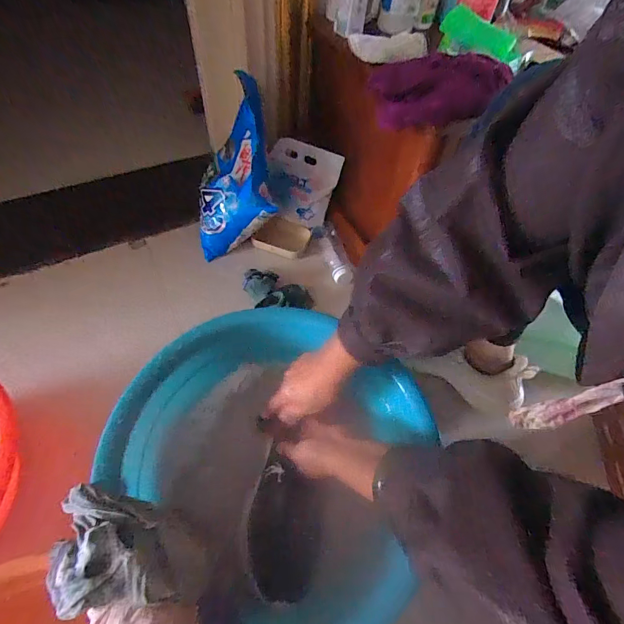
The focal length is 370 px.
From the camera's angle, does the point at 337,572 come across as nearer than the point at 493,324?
No

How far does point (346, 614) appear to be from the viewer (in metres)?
0.389

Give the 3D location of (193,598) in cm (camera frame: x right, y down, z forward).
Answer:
(-11.5, 27.7, 36.1)

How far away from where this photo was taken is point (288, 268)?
2.797 ft

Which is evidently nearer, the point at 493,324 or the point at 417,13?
the point at 493,324

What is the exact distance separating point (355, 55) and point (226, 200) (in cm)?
34.2

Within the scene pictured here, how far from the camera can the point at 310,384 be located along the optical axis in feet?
1.550

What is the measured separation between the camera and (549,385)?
695mm

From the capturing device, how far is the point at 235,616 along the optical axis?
400 mm

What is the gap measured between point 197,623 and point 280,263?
64.4 centimetres

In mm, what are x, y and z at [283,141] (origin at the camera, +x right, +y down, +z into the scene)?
(-59, -352, 773)

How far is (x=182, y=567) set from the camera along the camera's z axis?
364mm

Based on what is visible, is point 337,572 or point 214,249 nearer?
point 337,572

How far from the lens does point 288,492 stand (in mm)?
515

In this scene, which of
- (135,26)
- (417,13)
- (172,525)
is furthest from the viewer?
(135,26)

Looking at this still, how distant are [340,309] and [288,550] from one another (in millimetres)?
471

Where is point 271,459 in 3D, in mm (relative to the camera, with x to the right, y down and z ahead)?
(-58, 212, 537)

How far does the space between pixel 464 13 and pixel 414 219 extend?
0.412 m

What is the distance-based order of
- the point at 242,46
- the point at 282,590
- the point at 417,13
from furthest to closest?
the point at 242,46, the point at 417,13, the point at 282,590

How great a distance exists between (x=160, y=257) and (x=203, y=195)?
167 mm

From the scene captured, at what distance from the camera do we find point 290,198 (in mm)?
849

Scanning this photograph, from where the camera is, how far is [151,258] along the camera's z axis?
818mm

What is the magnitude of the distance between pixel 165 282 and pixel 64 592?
57.8cm
